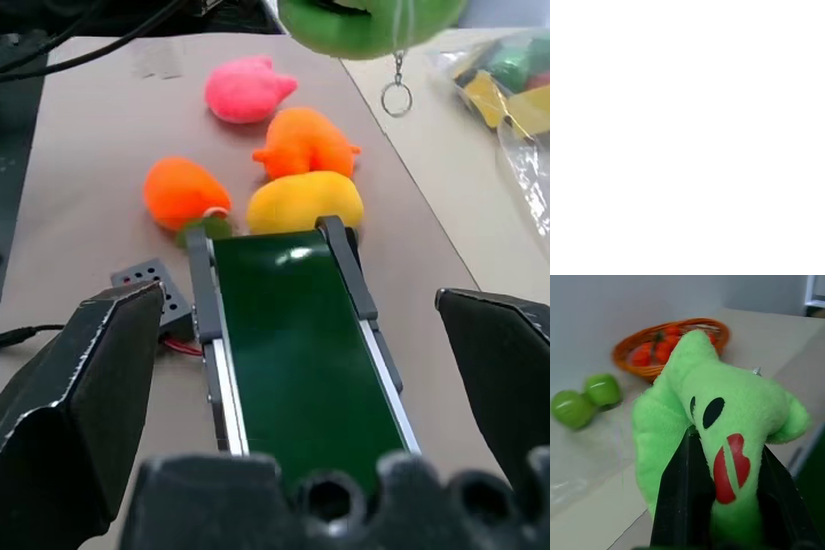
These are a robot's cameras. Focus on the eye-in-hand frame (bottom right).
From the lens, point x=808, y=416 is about 7.5 centimetres away.
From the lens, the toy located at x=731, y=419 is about 6.1 centimetres away.
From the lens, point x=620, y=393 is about 47.1 centimetres away.
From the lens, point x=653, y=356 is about 48.9 centimetres away.
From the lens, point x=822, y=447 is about 25.3 centimetres away.
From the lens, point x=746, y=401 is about 6.2 centimetres away.
